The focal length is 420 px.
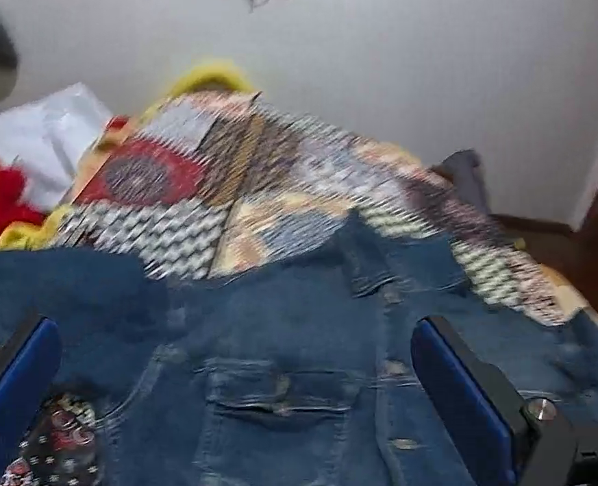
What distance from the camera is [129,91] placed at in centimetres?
149.9

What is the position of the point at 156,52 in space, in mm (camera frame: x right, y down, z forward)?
(-536, -731, 1432)

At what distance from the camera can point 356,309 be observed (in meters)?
0.466

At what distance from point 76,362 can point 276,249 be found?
0.287m

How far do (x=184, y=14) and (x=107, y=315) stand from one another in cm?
136.9

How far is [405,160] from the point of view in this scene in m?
0.949

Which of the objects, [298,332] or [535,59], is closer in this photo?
[298,332]

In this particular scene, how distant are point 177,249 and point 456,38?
5.175 ft

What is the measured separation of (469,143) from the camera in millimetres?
1834

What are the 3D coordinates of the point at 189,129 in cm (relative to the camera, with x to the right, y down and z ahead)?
(-20.6, -21.6, 75.9)

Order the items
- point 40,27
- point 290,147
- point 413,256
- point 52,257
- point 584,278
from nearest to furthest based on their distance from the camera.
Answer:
point 52,257, point 413,256, point 290,147, point 40,27, point 584,278

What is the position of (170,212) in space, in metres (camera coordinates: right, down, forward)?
(-0.173, -0.040, 0.548)

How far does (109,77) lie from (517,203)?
6.901 feet

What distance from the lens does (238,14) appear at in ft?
4.587

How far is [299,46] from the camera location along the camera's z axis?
150.3 centimetres

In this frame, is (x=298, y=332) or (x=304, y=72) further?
(x=304, y=72)

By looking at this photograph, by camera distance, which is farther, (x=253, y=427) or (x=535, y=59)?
(x=535, y=59)

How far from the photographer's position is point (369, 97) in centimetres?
165.5

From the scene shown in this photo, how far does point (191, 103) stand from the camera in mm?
836

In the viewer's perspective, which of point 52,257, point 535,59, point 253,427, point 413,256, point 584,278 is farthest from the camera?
point 584,278

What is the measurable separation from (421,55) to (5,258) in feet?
5.462

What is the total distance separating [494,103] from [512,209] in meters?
0.629

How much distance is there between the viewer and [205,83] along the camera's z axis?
150.7cm
